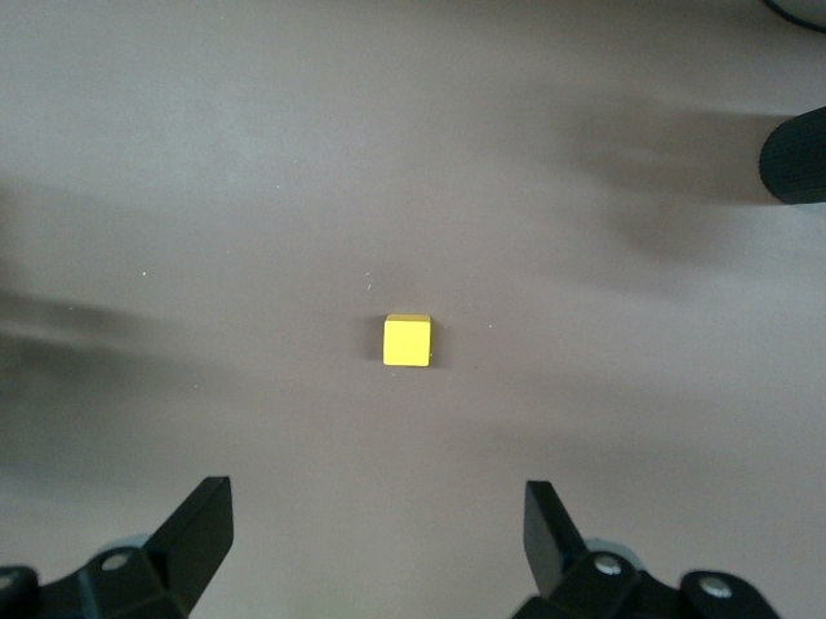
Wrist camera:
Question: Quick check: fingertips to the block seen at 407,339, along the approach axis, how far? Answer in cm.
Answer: Approx. 37.4 cm

